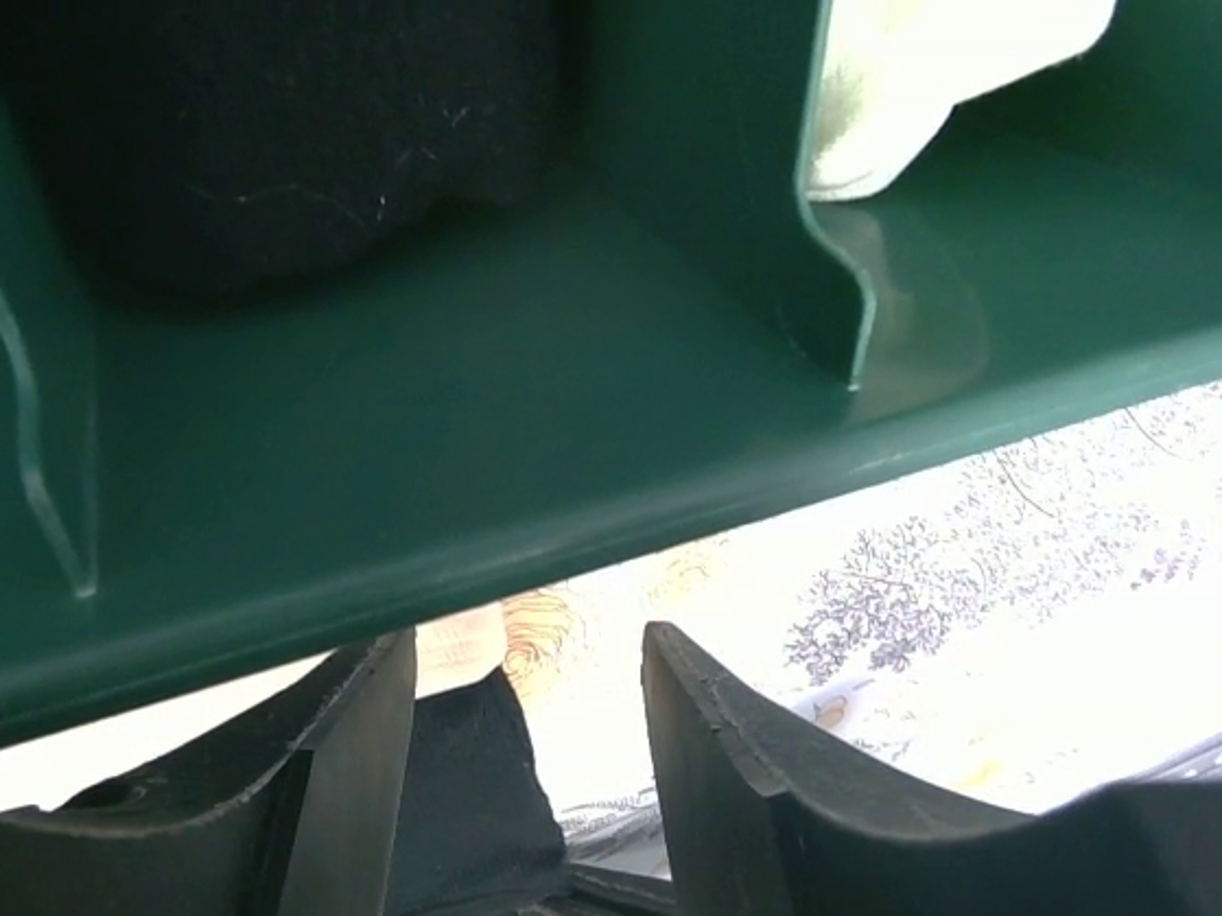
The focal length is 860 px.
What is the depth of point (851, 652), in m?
0.25
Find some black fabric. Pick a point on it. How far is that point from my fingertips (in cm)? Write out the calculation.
Where the fingertips would meet: pixel (525, 636), depth: about 14.9 cm
Black fabric: pixel (228, 147), depth: about 6.7 cm
Forward = object depth - fingertip depth = 6.7 - 14.9 = -8.2 cm
Right of the fingertips: about -2.3 cm
Down from the fingertips: about -4.8 cm
Total distance = sqrt(forward^2 + right^2 + down^2) = sqrt((-8.2)^2 + (-2.3)^2 + (-4.8)^2) = 9.8 cm
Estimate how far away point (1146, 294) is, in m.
0.08
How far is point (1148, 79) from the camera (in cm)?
9.1
